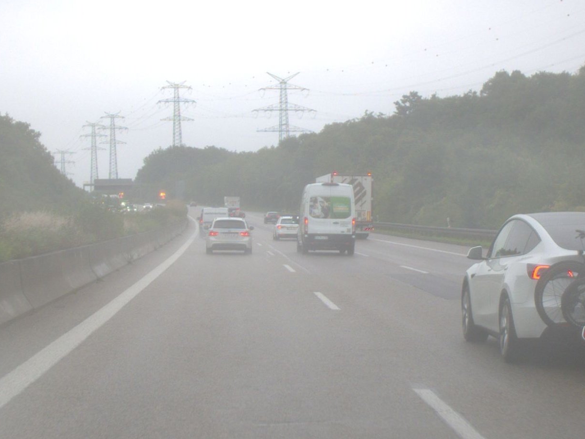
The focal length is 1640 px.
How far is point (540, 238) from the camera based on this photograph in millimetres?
14899

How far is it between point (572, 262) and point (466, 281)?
3.75 ft

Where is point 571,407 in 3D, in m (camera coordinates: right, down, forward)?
(2.56, 1.71, 15.17)

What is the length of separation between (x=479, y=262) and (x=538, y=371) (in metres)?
1.13

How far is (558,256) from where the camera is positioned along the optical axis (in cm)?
1506

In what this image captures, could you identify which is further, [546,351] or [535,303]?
[535,303]

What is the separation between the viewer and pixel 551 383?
15.0 m

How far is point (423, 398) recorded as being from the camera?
14.2 m

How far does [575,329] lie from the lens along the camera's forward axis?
1521 centimetres

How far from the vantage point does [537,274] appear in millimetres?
14891

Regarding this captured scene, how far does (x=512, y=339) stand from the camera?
49.9 feet

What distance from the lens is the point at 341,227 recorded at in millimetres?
61304

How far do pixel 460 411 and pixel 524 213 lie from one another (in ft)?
8.44

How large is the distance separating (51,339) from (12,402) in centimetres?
647

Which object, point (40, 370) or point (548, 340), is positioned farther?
point (40, 370)

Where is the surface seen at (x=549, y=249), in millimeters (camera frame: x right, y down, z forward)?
(2332, 273, 14963)

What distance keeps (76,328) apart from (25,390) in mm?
7601

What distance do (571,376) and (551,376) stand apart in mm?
173

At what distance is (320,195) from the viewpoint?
61.3m

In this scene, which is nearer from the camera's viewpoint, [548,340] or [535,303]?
[548,340]

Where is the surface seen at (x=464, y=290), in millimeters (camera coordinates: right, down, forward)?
(1588, 653, 15216)
